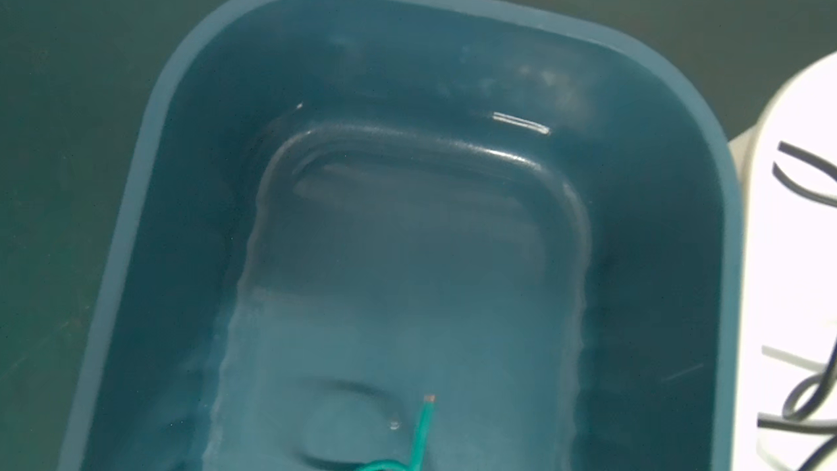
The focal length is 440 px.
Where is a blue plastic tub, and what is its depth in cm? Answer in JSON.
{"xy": [432, 193], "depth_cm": 18.1}
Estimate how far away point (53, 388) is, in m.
0.171
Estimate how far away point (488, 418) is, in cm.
17.3
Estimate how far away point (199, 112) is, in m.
0.128
